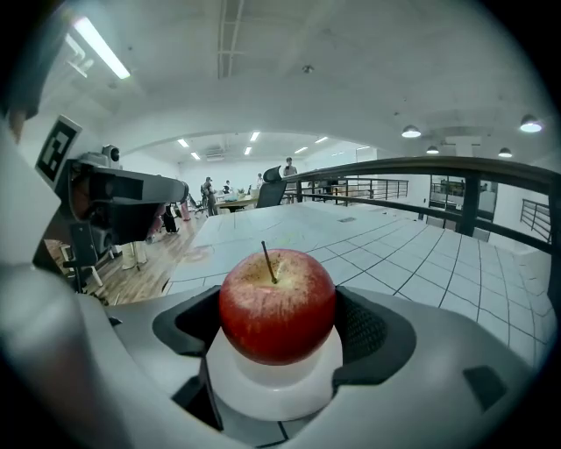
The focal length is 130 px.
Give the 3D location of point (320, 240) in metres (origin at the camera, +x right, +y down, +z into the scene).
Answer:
(0.109, 0.051, 0.354)

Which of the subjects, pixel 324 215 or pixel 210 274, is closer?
pixel 210 274

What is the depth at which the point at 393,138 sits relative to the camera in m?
3.487

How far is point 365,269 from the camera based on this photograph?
8.38 inches

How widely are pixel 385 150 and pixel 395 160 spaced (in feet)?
17.026

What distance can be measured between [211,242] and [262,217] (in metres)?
0.307

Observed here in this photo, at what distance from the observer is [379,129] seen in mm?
3188

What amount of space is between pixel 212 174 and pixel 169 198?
5.826 m

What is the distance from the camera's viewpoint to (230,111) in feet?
7.139

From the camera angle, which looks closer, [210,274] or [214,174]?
[210,274]

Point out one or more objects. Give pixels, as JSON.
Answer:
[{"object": "apple", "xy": [278, 302]}, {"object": "plate", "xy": [273, 395]}]

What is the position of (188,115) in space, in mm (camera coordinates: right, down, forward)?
(-1881, -2189, 1931)

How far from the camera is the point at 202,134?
7.312ft

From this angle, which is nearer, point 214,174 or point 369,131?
point 369,131

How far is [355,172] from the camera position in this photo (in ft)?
2.473

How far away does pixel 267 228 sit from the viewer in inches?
19.78

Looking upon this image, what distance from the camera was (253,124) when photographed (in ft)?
8.033

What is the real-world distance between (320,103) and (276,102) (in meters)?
1.107
